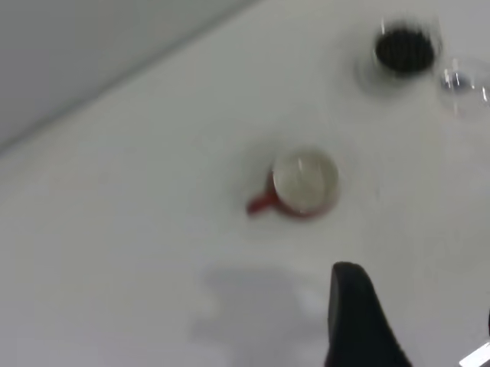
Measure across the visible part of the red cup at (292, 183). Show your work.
True span: about 8.2 cm
Endpoints: (292, 152), (292, 215)
Span in the image = 215 - 152 = 63 px
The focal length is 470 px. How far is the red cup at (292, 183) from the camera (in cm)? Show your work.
Depth = focal length * true span / span in the image = 470 * 8.2 / 63 = 61.2 cm
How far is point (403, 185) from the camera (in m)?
0.617
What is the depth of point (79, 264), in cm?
60.2
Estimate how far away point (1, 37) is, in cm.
49.1
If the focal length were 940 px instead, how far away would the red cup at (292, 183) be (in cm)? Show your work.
Depth = focal length * true span / span in the image = 940 * 8.2 / 63 = 122.3 cm
